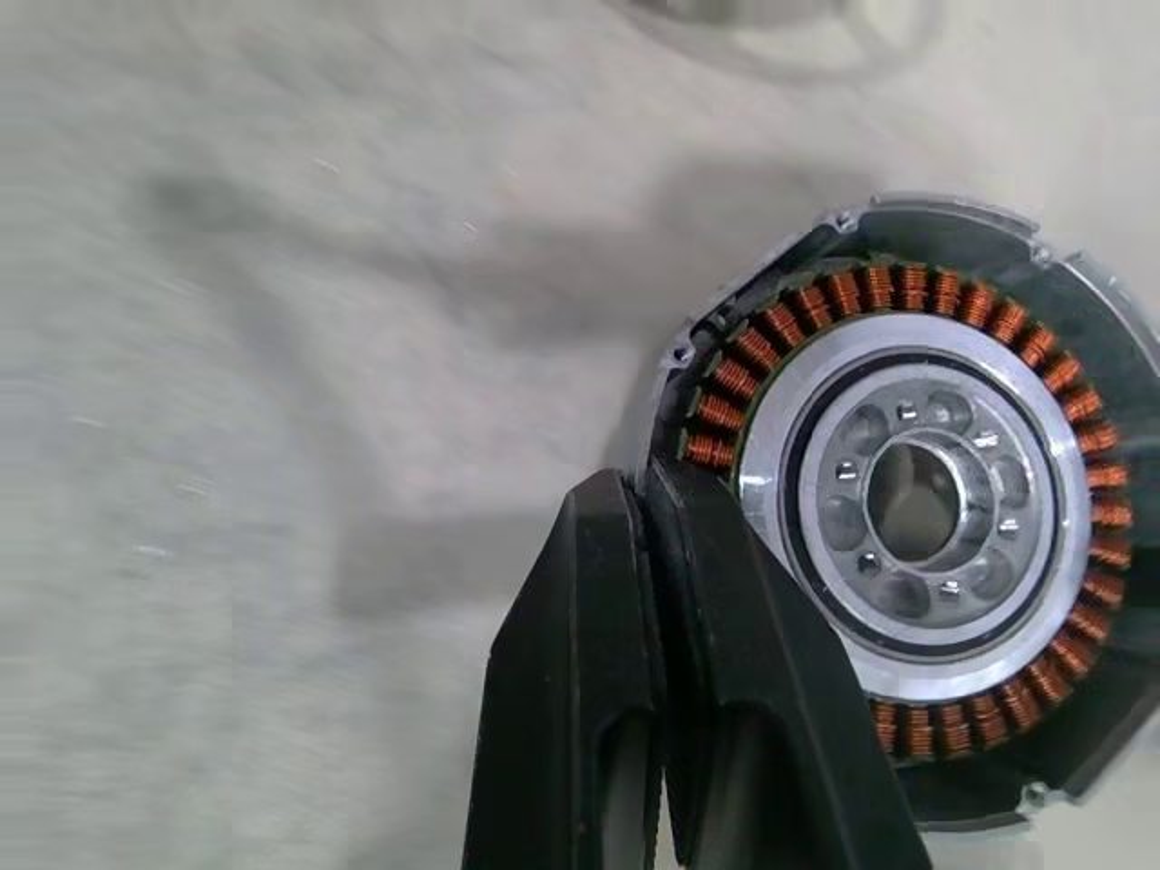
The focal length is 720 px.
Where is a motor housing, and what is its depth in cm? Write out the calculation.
Pixel: (907, 492)
Edges: (777, 248), (1149, 714)
Span in the image = sqrt((1149 - 777)^2 + (714 - 248)^2) = 596 px
True span: about 9.1 cm
Distance from the camera = focal length * true span / span in the image = 720 * 9.1 / 596 = 11.0 cm
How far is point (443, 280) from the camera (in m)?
0.14
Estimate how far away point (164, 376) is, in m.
0.12
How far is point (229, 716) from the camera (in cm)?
11.2
